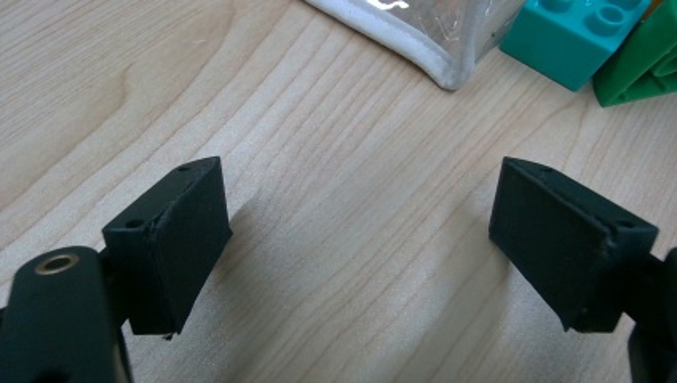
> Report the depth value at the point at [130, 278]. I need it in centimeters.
6.2 centimeters.
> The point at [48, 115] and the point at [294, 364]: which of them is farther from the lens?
The point at [48, 115].
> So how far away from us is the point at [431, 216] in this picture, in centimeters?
10.5 centimeters.
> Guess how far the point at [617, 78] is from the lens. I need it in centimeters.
11.6 centimeters.
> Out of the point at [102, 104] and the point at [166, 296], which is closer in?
The point at [166, 296].
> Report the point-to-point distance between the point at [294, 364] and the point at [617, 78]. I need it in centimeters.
13.6 centimeters.
